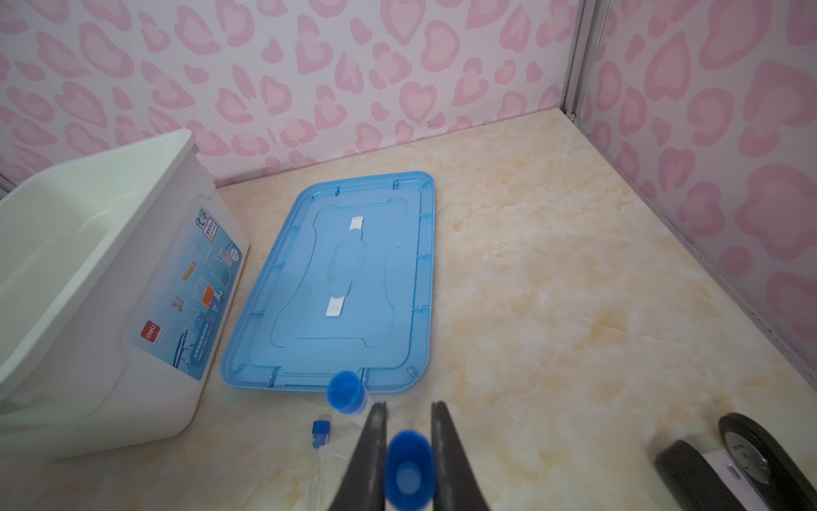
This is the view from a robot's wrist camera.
If the blue lid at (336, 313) and the blue cap at (344, 391) were each laid flat in a case, which would need the longer case, the blue cap at (344, 391) or the blue lid?
[a] the blue cap
[b] the blue lid
Answer: [b] the blue lid
Choose true or false: the blue cap at (344, 391) would be the shorter one if set beside the blue lid.
[a] true
[b] false
Answer: [a] true
